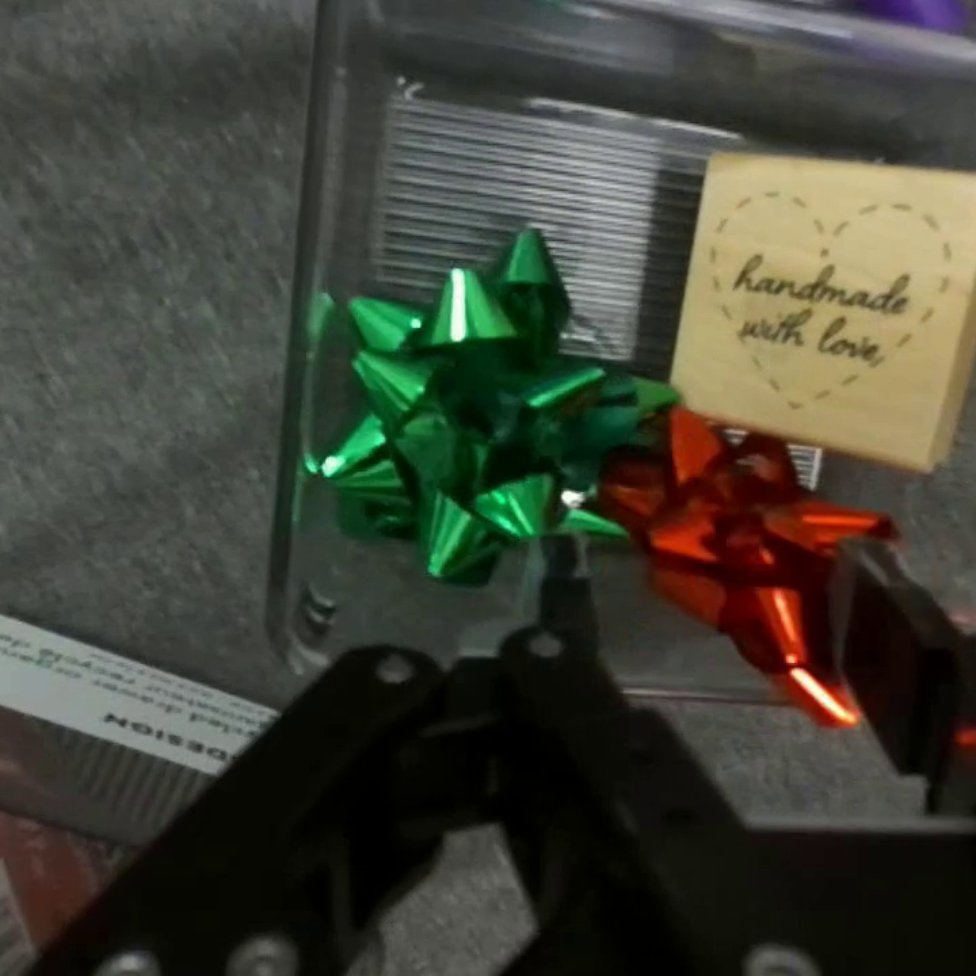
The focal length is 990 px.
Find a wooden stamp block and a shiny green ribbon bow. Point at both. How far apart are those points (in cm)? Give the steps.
Wooden stamp block: at (839, 305), depth ≈ 17.8 cm
Shiny green ribbon bow: at (475, 419), depth ≈ 17.8 cm
Offset across the image ≈ 6.8 cm
Depth offset = 17.8 - 17.8 = 0.0 cm
Total distance = √(offset across the image² + depth offset²) = √(6.8² + 0.0²) = 6.8 cm
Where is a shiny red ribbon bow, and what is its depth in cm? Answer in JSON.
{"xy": [734, 523], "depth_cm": 17.6}
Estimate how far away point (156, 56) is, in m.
0.187
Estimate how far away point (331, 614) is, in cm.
21.8
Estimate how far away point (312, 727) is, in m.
0.106
